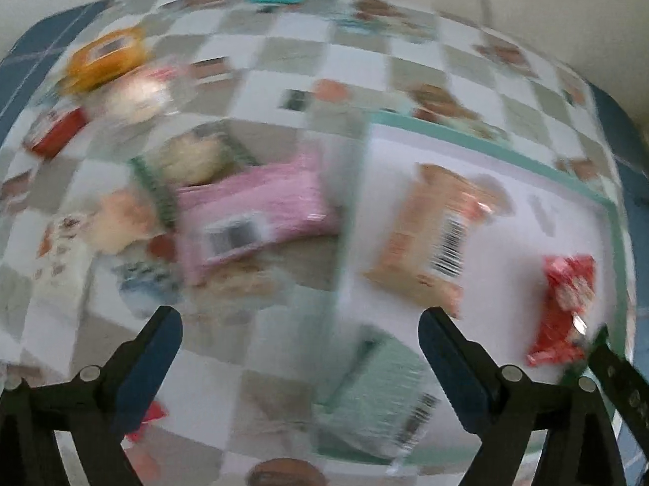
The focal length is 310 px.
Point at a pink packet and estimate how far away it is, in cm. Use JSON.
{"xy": [259, 207], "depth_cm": 17.8}
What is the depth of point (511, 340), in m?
0.180
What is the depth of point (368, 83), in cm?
26.3
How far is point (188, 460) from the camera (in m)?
0.153
